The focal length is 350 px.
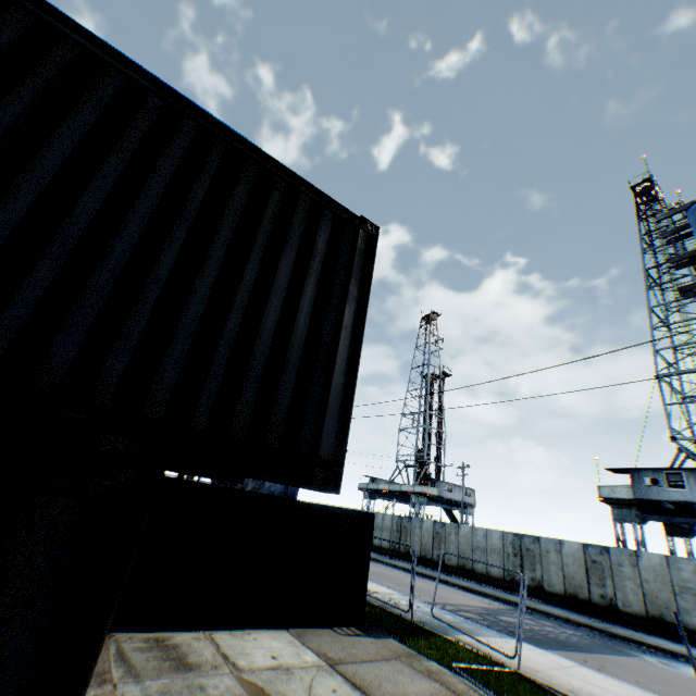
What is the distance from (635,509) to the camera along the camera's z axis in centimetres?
2220

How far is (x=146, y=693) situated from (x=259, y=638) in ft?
10.7

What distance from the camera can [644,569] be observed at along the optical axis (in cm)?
1733

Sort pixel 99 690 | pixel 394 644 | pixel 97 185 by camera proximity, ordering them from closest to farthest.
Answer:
pixel 97 185 → pixel 99 690 → pixel 394 644

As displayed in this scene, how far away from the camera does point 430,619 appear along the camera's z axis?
12133 mm

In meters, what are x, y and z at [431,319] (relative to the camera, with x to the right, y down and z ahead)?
(14.00, -4.85, 58.56)

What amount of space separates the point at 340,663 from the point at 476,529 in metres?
21.0

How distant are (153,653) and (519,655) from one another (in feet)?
28.5

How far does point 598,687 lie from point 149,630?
1063 cm

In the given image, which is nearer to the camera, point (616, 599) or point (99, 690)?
point (99, 690)

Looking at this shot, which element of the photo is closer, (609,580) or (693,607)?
(693,607)

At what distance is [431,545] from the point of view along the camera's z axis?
2758cm

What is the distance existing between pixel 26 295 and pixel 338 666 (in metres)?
8.83

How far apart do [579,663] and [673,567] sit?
435 inches

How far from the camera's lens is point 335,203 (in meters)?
3.92

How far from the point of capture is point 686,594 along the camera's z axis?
15.9 meters

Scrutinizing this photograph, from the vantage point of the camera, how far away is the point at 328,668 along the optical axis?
7086 mm

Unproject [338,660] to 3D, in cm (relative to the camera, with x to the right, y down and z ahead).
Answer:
(-20, 676, 752)

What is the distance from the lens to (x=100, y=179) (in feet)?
8.37

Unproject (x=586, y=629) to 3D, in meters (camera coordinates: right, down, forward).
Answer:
(10.86, 12.79, 15.84)

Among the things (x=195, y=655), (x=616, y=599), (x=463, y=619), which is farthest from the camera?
(x=616, y=599)

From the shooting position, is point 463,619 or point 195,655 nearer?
point 195,655

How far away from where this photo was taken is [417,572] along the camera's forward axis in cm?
2425
